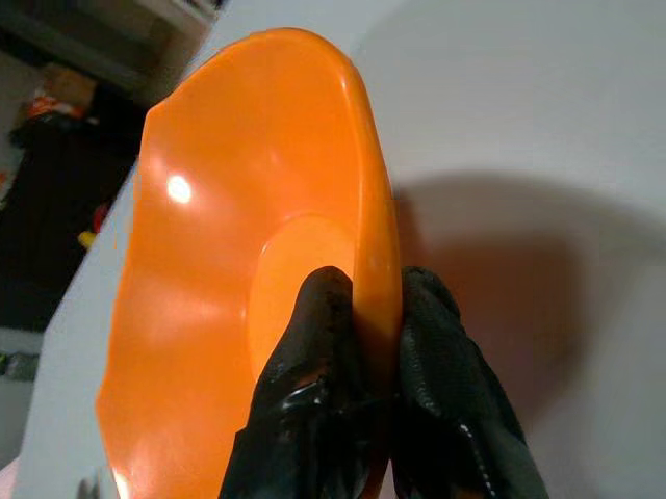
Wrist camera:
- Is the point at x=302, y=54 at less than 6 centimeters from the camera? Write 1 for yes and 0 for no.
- 0
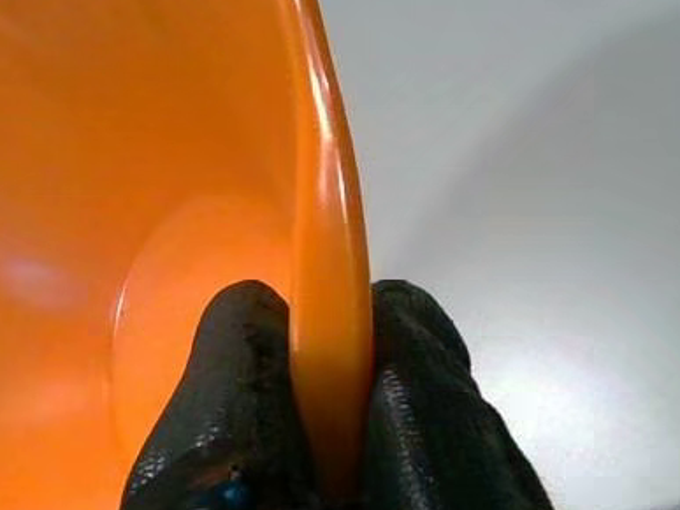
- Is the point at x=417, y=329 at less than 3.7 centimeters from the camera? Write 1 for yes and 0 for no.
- 0
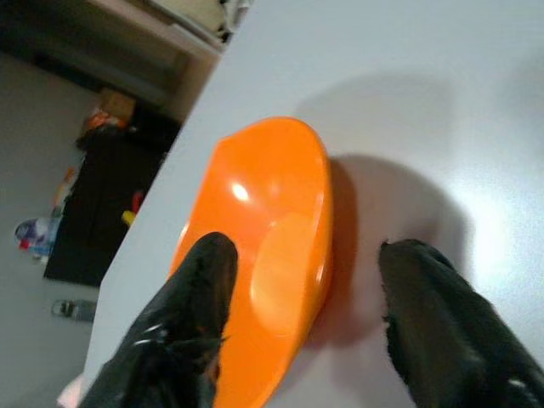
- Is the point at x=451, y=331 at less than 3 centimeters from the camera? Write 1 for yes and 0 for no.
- 0
